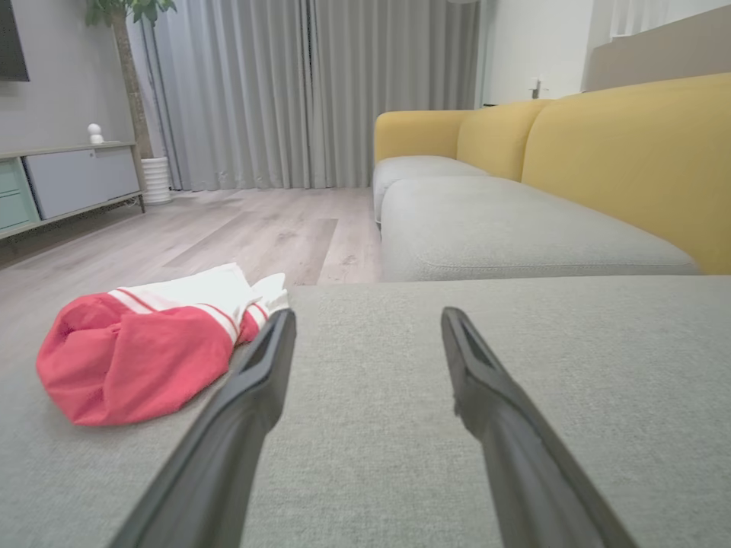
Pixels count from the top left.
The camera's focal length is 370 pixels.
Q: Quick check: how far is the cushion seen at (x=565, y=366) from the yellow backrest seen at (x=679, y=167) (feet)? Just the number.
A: 2.5
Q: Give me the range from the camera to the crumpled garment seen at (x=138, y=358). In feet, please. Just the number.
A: 0.8
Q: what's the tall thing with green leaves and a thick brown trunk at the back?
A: it's a potted plant that looks like a small tree.
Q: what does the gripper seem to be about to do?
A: pick up the crumpled red and white cloth
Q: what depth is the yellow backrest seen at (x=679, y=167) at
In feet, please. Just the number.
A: 2.6
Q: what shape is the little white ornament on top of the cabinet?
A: it looks like two round balls stacked on each other.
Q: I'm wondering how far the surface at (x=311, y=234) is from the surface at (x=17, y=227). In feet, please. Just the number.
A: 4.6
